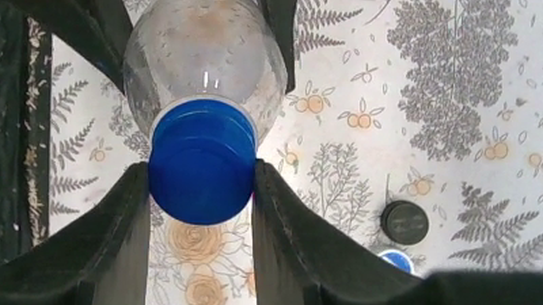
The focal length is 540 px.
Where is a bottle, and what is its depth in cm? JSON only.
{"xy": [204, 65], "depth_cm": 16.7}
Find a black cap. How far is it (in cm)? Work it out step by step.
Position in the image: (403, 218)
Edges: (380, 222), (428, 222)
Span in pixels = 428 - 380 = 48 px
Actual span: about 3.1 cm
Depth = focal length * actual span / span in pixels = 540 * 3.1 / 48 = 34.9 cm
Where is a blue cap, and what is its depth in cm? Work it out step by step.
Position in the image: (204, 140)
Edges: (202, 99), (202, 224)
Span in pixels = 224 - 99 = 125 px
Actual span: about 3.5 cm
Depth = focal length * actual span / span in pixels = 540 * 3.5 / 125 = 15.1 cm
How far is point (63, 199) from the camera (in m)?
0.393
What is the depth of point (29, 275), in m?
0.073
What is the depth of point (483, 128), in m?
0.374
